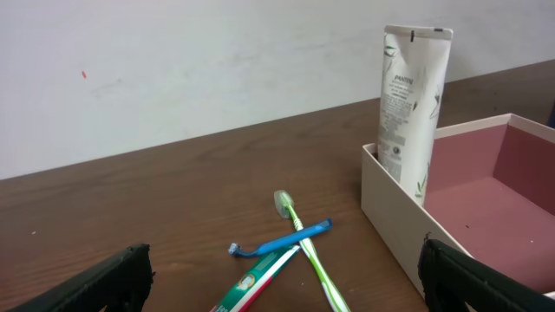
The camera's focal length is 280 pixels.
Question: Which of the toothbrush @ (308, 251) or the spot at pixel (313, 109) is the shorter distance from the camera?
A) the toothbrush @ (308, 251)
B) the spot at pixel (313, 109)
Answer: A

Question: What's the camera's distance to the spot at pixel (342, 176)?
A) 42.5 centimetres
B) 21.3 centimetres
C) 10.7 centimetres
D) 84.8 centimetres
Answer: A

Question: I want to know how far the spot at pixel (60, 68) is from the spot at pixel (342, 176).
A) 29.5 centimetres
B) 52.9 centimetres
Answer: B

